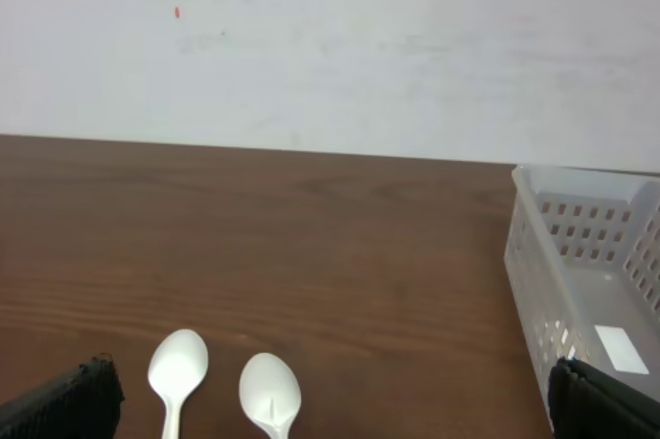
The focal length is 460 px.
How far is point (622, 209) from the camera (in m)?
0.37
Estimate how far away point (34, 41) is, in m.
0.55
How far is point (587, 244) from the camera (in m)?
0.39
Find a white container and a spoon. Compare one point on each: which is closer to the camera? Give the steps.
White container: at (623, 261), depth ≈ 39.1 cm
Spoon: at (267, 384), depth ≈ 29.0 cm
Comparison: 29.0 < 39.1
Answer: spoon
